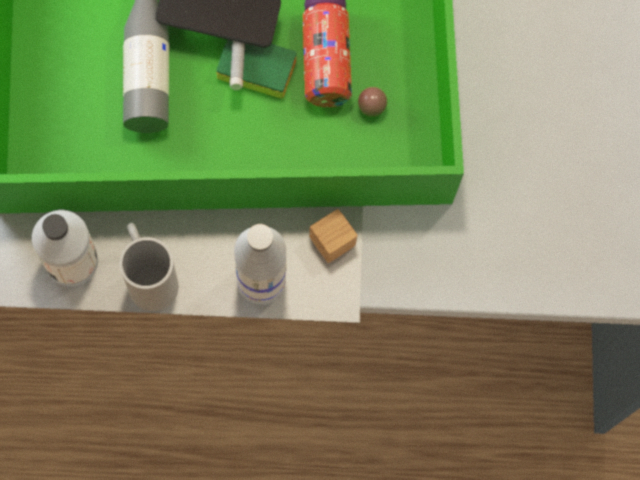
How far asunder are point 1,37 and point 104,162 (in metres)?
0.210

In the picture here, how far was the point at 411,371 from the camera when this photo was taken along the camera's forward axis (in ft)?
8.629

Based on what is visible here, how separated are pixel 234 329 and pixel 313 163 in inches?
32.59

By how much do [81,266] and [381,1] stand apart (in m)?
0.563

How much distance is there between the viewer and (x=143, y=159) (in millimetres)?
1870

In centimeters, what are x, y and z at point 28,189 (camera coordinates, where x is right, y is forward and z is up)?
(-36.5, 175.8, 6.3)

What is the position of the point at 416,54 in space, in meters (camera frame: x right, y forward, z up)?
(0.133, 1.928, 0.255)

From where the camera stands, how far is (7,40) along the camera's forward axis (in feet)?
6.172

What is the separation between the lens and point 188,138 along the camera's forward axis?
1881 mm

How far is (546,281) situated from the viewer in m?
1.842

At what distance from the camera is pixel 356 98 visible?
75.03 inches

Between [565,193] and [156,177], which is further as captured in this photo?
[565,193]

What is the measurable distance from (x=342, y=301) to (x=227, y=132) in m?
0.279

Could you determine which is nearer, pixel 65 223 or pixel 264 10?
pixel 65 223

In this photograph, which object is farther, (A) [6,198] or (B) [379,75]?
(B) [379,75]

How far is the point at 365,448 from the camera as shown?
2585 millimetres

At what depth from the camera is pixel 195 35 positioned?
1926 millimetres
